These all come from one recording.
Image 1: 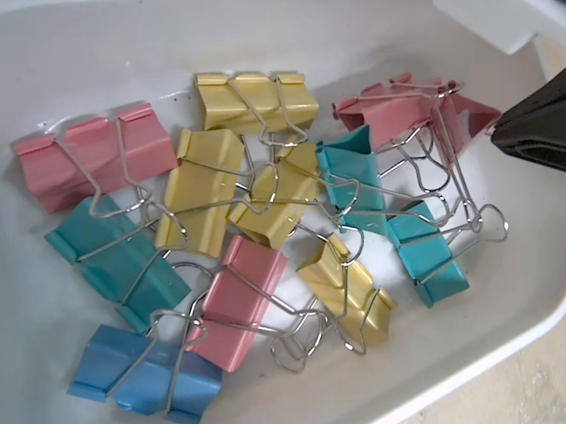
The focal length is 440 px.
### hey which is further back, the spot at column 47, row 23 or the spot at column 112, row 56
The spot at column 112, row 56.

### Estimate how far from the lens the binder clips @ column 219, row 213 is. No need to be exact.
20 cm.

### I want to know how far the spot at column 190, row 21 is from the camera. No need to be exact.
17 cm.

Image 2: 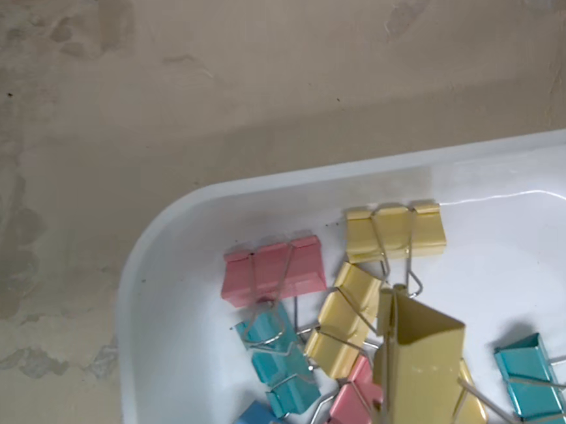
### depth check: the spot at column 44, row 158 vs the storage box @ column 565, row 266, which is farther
The spot at column 44, row 158.

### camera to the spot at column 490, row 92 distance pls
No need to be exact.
22 cm.

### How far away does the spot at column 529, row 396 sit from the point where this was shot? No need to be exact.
20 cm.

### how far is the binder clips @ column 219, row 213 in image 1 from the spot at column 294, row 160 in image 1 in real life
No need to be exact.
4 cm.

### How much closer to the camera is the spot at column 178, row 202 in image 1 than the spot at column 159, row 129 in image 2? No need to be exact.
6 cm.

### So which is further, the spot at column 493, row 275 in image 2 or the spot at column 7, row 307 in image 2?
The spot at column 7, row 307 in image 2.

